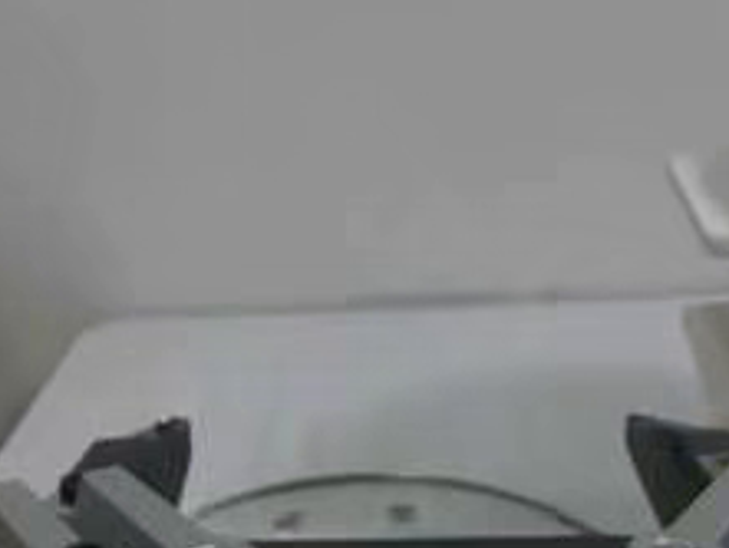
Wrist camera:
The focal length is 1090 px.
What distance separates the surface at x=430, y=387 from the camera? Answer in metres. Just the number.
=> 0.643
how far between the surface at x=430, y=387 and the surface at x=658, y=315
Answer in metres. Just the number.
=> 0.169
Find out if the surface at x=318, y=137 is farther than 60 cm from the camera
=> yes
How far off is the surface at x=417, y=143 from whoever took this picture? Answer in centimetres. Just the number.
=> 70.6
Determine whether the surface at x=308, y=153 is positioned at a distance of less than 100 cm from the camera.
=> yes
